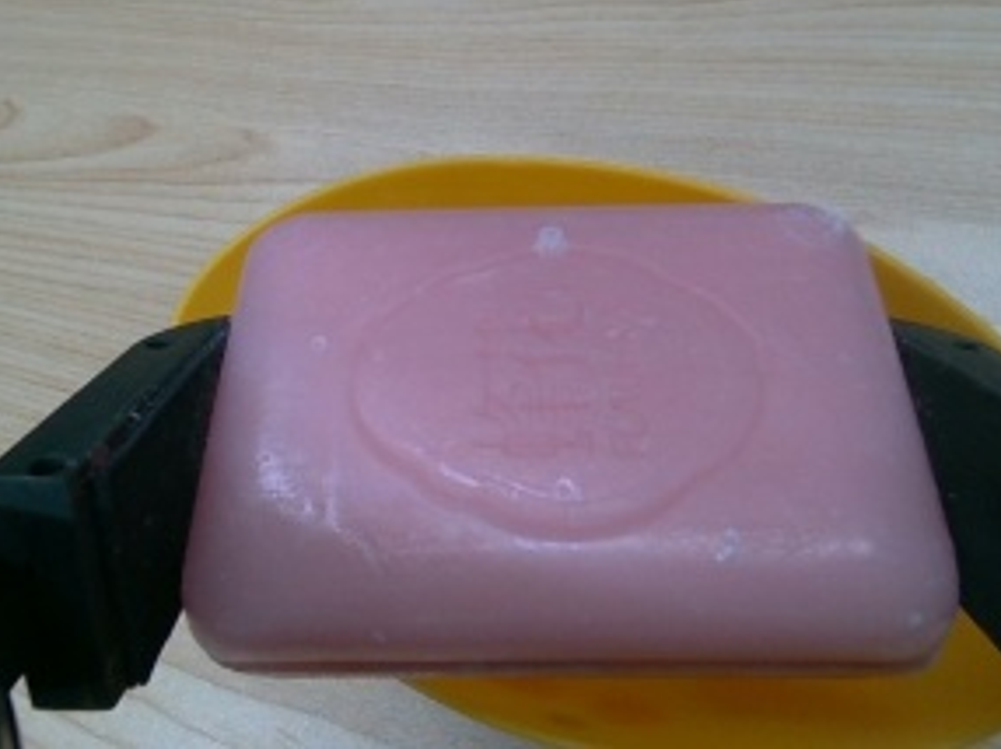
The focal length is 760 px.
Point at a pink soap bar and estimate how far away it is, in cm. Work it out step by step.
Location: (565, 467)
Endpoints: (211, 439), (918, 439)
Size in pixels = 918 - 211 = 707 px
Actual size ≈ 7.3 cm
Depth = focal length × actual size / size in pixels = 760 × 7.3 / 707 = 7.8 cm
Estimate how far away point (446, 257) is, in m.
0.08
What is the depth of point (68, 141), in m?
0.21
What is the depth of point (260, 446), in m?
0.08
